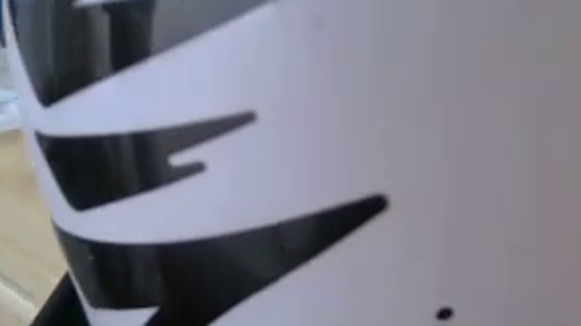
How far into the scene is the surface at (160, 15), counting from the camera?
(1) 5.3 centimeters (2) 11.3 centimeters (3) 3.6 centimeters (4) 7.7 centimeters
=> (1)
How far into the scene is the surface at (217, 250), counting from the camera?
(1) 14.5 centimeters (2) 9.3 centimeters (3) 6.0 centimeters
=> (3)
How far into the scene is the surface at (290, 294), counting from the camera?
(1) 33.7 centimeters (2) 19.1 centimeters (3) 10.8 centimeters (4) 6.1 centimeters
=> (4)
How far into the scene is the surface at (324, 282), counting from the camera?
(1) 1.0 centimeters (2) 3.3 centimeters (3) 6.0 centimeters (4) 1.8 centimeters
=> (3)
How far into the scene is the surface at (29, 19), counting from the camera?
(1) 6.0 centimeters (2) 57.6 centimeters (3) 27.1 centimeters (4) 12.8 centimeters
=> (1)
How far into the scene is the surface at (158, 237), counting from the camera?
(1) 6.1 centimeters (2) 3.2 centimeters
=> (1)
